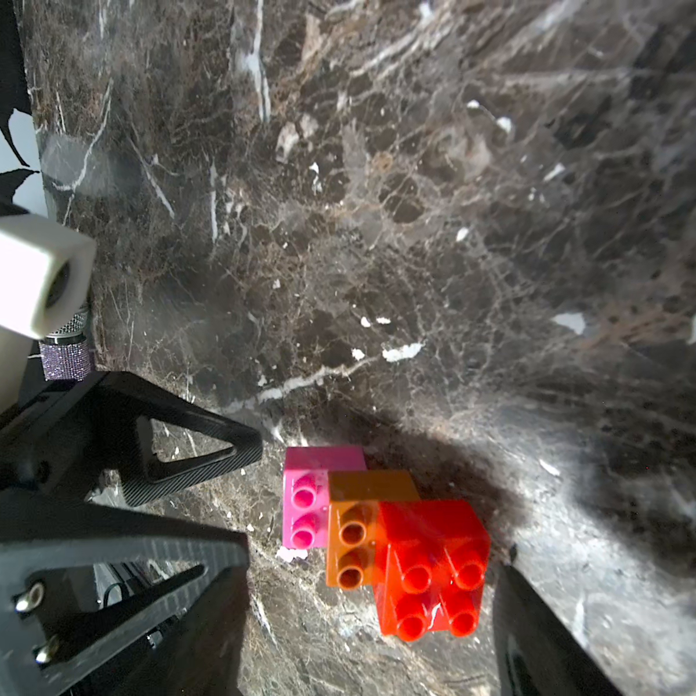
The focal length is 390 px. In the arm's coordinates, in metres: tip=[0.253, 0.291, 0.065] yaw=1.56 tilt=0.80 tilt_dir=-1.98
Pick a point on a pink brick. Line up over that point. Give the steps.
Pink brick: pixel (311, 462)
Where the gripper would land: (435, 527)
Offset right in the picture ≈ -0.056 m
Offset up in the picture ≈ 0.002 m
Picture right, in the arm's axes = (cos(yaw), sin(yaw)) = (cos(1.56), sin(1.56)) = (0.011, 1.000)
Picture up, in the arm's axes = (-sin(yaw), cos(yaw)) = (-1.000, 0.011)
Move = offset right × picture right + offset up × picture up = -0.056 × (0.011, 1.000) + 0.002 × (-1.000, 0.011) = (-0.003, -0.056) m
Goal = tip + move = (0.253, 0.291) + (-0.003, -0.056) = (0.250, 0.235) m
Length of the move = √((-0.003)² + (-0.056)²) = 0.056 m
Lined up already (within 0.02 m)? 0.056 ≥ 0.02, so no
